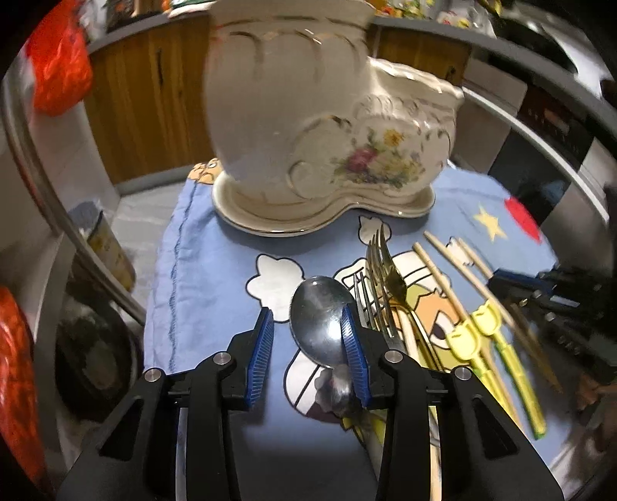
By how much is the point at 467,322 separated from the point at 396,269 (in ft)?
0.224

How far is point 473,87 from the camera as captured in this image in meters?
0.386

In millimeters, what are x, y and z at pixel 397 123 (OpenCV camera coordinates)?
(50, -74, 114)

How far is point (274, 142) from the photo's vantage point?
9.8 centimetres

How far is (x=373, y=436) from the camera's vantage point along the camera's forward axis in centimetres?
9.3

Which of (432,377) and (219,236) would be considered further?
(219,236)

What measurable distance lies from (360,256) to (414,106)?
107mm

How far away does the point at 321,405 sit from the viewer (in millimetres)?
104

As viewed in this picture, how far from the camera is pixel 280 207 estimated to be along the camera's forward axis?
0.142 m

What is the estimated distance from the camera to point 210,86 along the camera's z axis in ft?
0.278

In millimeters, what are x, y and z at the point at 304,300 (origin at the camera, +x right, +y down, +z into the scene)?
(-2, 25, 128)

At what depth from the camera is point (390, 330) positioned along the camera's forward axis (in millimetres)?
134

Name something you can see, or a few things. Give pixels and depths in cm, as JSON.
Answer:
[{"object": "holder", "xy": [309, 127], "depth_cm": 9.4}]

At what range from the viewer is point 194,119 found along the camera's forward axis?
2.486 feet

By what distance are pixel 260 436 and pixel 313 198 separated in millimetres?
136

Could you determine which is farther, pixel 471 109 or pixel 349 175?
pixel 471 109

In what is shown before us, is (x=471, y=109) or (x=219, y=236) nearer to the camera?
(x=219, y=236)
